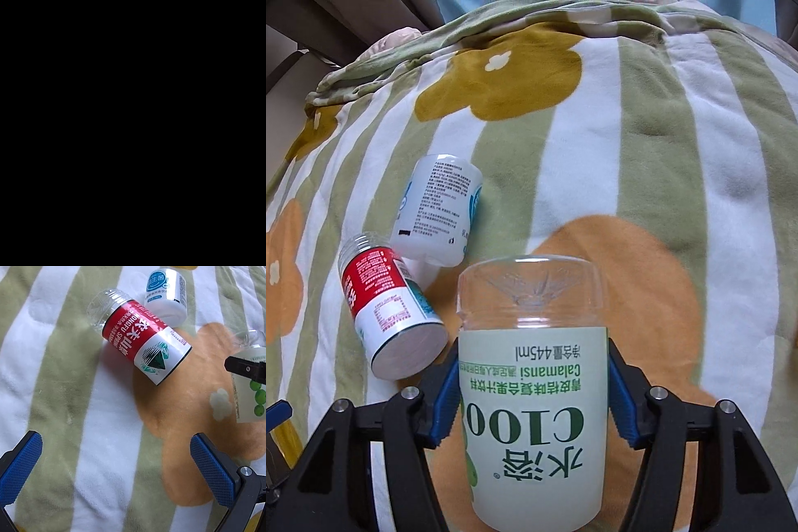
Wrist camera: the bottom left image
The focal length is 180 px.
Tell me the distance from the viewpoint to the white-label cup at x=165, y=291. 207 millimeters
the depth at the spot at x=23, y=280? 219 millimeters
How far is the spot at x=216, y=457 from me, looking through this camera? 88 millimeters
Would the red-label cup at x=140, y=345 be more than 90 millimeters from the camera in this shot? Yes
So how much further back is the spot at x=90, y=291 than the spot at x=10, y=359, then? 38 millimeters
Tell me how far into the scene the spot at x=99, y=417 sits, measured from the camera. 220 millimeters
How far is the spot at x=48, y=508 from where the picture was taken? 182 millimeters
